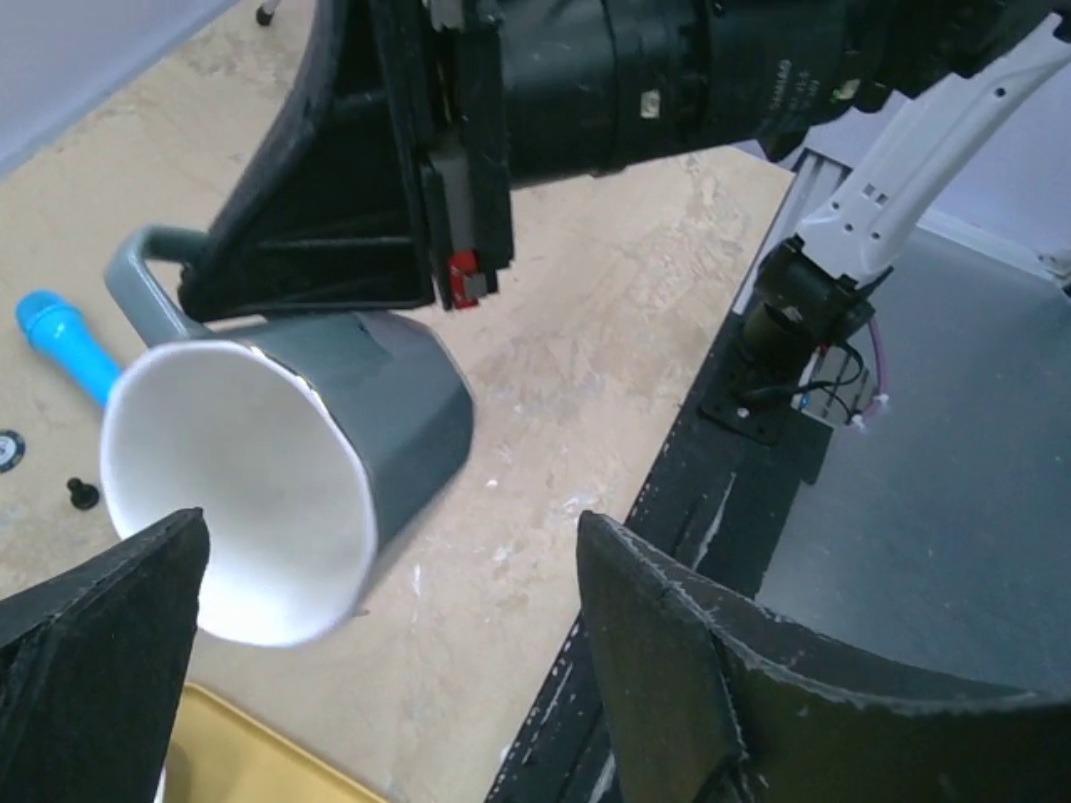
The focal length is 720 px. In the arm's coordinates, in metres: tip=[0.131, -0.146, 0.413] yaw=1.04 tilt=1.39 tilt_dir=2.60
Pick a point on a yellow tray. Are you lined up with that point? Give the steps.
Yellow tray: at (233, 762)
Going straight down, the gripper lands at: (390, 554)
Offset right in the picture: about -0.106 m
Offset up in the picture: about -0.010 m
Picture right, in the arm's axes = (cos(yaw), sin(yaw)) = (cos(1.04), sin(1.04)) = (0.506, 0.862)
Picture up, in the arm's axes = (-sin(yaw), cos(yaw)) = (-0.862, 0.506)
Move = offset right * picture right + offset up * picture up = -0.106 * (0.506, 0.862) + (-0.010) * (-0.862, 0.506) = (-0.045, -0.096) m
Target = tip + move = (0.131, -0.146) + (-0.045, -0.096) = (0.086, -0.242) m
Distance to move = sqrt((-0.045)^2 + (-0.096)^2) = 0.106 m
Lined up (within 0.02 m)? 0.106 >= 0.02, so no
